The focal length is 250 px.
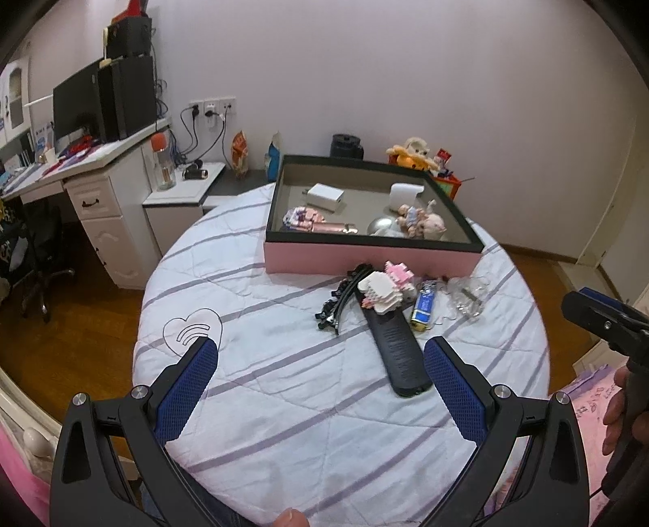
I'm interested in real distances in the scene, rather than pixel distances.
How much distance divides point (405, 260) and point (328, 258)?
0.308 ft

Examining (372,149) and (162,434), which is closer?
(162,434)

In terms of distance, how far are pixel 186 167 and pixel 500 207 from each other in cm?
193.6

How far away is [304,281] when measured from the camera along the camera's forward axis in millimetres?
288

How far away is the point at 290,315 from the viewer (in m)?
0.25

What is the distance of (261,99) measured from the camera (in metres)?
0.97

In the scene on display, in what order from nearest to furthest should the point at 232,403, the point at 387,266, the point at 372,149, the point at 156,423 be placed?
1. the point at 156,423
2. the point at 232,403
3. the point at 387,266
4. the point at 372,149

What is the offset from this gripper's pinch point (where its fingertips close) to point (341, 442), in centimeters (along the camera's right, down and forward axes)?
(1.9, 10.8, 3.5)

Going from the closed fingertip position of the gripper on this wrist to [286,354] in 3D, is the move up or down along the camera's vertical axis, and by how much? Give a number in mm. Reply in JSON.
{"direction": "down", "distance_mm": 47}

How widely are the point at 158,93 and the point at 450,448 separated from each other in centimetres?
156.6

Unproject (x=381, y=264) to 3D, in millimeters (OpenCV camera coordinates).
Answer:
(76, -3, 291)

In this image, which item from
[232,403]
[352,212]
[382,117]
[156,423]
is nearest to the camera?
[156,423]

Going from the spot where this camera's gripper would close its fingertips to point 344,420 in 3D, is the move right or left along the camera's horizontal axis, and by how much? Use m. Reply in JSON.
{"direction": "right", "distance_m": 0.022}

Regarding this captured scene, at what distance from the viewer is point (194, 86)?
34.36 inches

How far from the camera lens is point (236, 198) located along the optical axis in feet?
1.34

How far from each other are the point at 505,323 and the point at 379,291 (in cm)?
19.9

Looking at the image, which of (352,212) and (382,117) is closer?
(352,212)

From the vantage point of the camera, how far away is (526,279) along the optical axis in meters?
1.45

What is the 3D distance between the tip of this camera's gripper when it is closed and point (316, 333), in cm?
11.6

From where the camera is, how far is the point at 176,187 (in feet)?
3.17

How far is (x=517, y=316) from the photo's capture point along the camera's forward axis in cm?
27.0

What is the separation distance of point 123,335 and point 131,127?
95.3cm

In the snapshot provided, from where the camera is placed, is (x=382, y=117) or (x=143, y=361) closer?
(x=143, y=361)

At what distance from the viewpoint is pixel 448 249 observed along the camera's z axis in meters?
0.28

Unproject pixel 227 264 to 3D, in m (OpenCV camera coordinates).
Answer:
(-0.111, -0.003, 0.294)

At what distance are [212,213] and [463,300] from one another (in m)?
0.39

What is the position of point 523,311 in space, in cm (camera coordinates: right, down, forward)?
(30.7, 6.6, 27.7)
